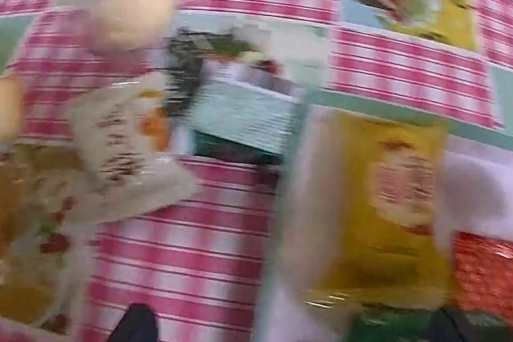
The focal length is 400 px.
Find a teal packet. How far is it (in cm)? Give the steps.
Location: (245, 114)
Endpoints: (194, 101), (290, 130)
Span in the image = sqrt((290 - 194)^2 + (130 - 101)^2) = 100 px
Actual span: about 5.6 cm
Distance from the camera = focal length * actual span / span in the image = 400 * 5.6 / 100 = 22.4 cm
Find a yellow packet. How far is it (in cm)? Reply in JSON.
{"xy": [391, 198], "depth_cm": 17.6}
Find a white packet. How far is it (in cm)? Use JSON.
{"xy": [128, 153], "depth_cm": 20.5}
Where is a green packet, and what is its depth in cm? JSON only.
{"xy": [391, 341], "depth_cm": 15.5}
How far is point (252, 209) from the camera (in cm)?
22.2
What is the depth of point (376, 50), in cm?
27.1
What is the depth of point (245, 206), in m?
0.222
